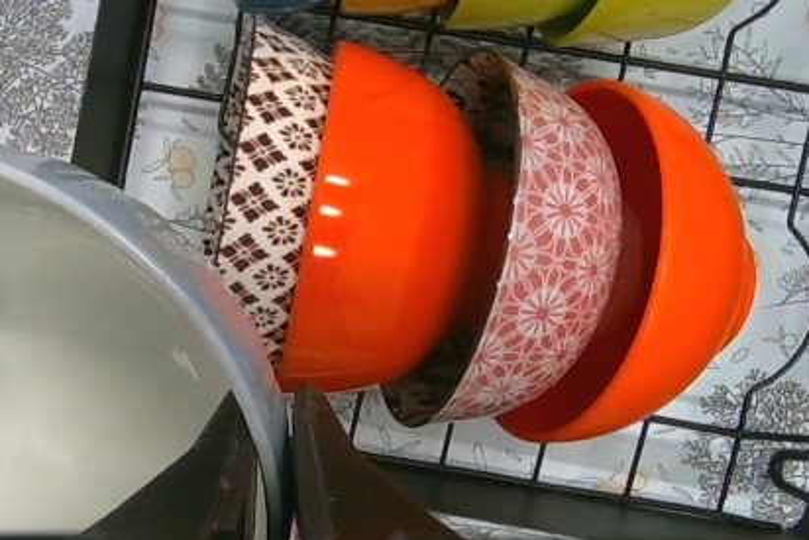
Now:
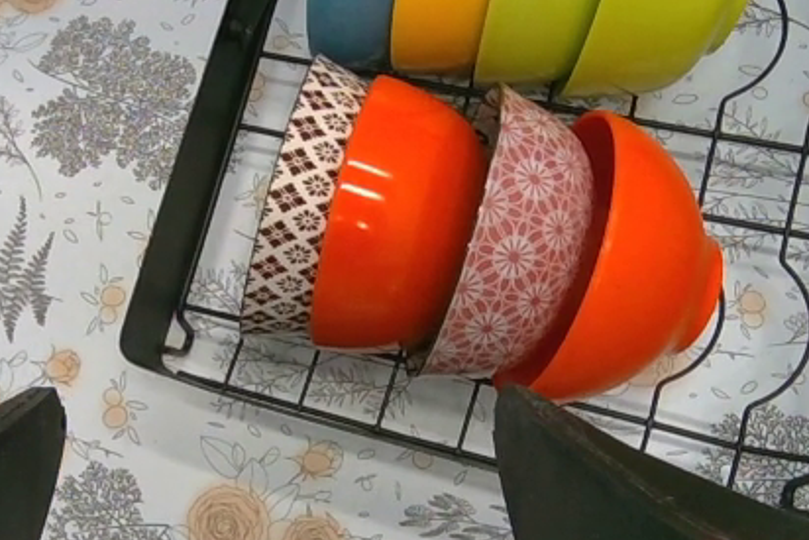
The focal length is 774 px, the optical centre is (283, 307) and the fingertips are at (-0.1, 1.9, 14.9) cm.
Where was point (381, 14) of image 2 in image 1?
out of view
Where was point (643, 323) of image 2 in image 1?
[685, 365]
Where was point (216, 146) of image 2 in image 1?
[118, 113]
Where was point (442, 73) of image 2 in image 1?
[403, 12]
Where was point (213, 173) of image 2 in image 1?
[117, 148]
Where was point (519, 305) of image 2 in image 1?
[543, 363]
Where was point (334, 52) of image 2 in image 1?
[266, 0]
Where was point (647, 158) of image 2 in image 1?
[687, 153]
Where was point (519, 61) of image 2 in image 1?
[508, 6]
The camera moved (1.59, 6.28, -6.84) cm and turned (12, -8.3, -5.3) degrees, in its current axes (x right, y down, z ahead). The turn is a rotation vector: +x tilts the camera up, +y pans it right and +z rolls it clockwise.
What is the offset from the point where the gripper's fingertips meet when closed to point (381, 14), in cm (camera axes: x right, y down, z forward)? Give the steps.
Same point in image 1: out of view, so can't triangulate
Depth by eye ≈ 29.6 cm
Right of the camera = (x − centre x) × depth / focal length = (381 − 283) × 29.6 / 774 = 3.7 cm
Down from the camera = (y − centre y) × depth / focal length = (14 − 307) × 29.6 / 774 = -11.2 cm
From the fingertips = (right, down, depth) − fingertips = (3.7, -11.2, 29.6) − (-0.1, 1.9, 14.9) = (3.8, -13.1, 14.7) cm
Would the fingertips close on that exact spot? no
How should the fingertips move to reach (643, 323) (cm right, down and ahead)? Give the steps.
Same point in image 1: (685, 365)
Lens distortion: small
Corrected for the turn = (685, 365) rotated by (-12, 8.3, 5.3) degrees = (848, 596)
Disparity in y = 596 − 323 = 273 px
Pixels from centre = 596 − 307 = 289 px
Depth = (focal length × move down − pixels from centre × move ahead) / disparity = (774 × 6.28 − 289 × (-6.84)) / 273 = (4860.72 − (-1976.76)) / 273 = 6837.48 / 273 = 25.0 cm
Right of the camera = (x − centre x) × depth / focal length = (643 − 283) × 25.0 / 774 = 11.6 cm
Down from the camera = (y − centre y) × depth / focal length = (323 − 307) × 25.0 / 774 = 0.5 cm
From the fingertips = (right, down, depth) − fingertips = (11.6, 0.5, 25.0) − (-0.1, 1.9, 14.9) = (11.7, -1.4, 10.1) cm
Would the fingertips close on that exact spot? no
